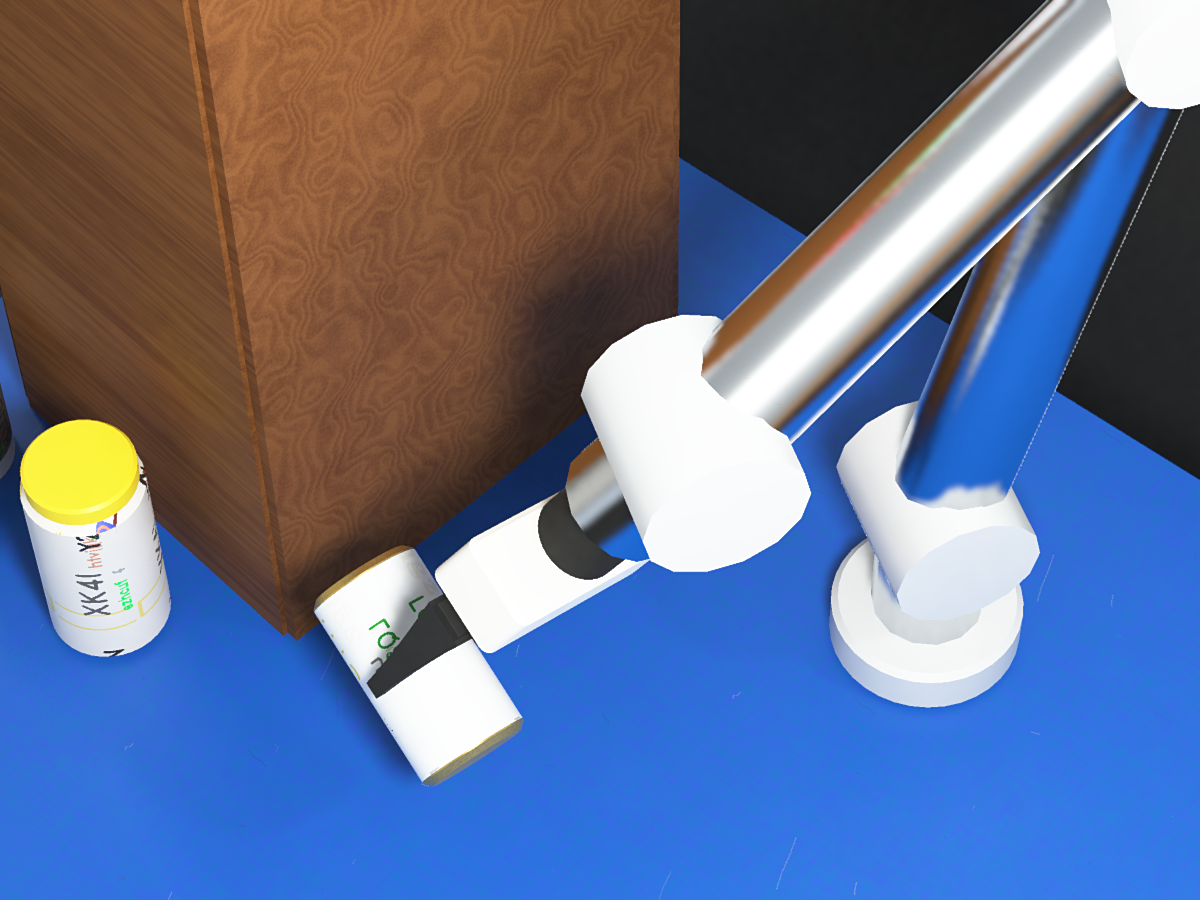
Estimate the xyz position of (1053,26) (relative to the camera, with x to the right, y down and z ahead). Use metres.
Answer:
(0.217, -0.202, 1.693)

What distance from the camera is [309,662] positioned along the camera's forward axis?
2.117 meters

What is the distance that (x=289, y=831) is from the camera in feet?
6.725

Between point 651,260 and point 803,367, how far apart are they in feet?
1.526

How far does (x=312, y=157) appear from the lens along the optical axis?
5.987ft

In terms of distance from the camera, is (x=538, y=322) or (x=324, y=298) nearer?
(x=324, y=298)

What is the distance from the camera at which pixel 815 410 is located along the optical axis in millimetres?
1728

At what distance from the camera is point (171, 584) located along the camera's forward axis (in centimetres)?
215.2

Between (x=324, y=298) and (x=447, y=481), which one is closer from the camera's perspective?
(x=324, y=298)

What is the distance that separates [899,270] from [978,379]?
8.15 inches

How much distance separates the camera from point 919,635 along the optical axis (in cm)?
207.1

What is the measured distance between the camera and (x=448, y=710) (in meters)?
1.935

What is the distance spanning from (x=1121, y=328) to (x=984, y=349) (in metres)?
0.655

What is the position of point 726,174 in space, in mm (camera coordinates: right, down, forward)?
(97, -212, 2728)

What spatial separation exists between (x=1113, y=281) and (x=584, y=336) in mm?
492

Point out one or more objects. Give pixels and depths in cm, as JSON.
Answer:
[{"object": "can", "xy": [435, 697], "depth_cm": 193.6}]

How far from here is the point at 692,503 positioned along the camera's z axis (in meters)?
1.704

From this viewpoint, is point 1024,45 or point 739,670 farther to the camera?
point 739,670
